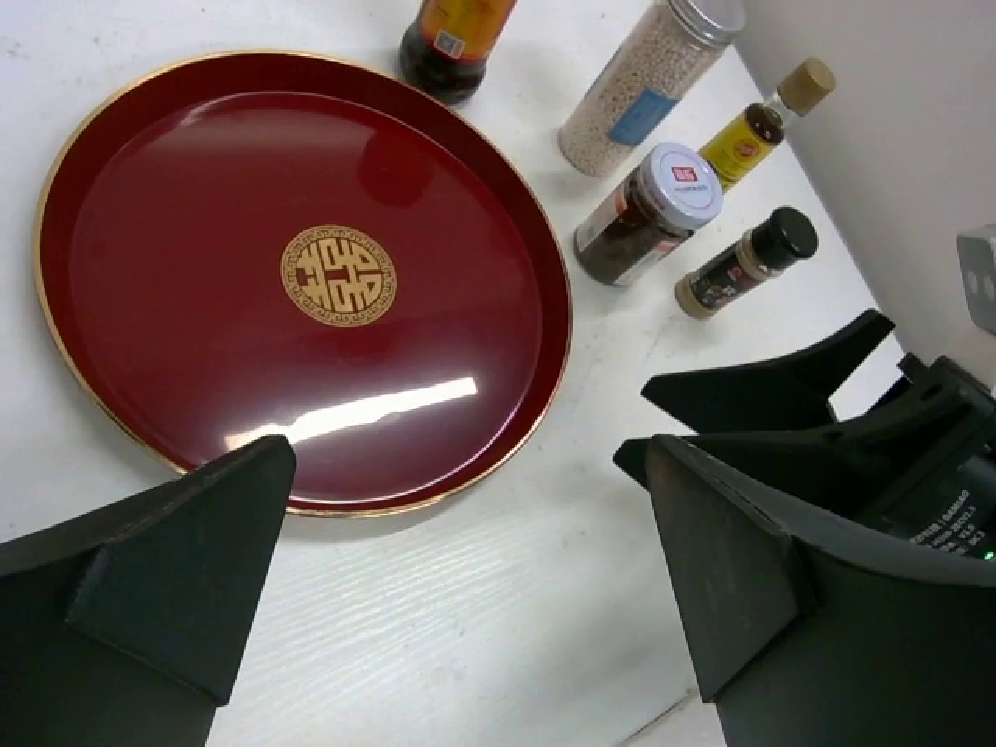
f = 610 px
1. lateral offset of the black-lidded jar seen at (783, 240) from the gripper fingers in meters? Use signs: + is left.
-0.21
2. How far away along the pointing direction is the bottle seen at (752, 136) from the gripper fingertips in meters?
0.34
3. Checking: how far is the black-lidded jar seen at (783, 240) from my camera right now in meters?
0.41
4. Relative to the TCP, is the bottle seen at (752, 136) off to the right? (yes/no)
Yes
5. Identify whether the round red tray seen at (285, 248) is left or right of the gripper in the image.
left
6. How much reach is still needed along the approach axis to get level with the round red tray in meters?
0.21
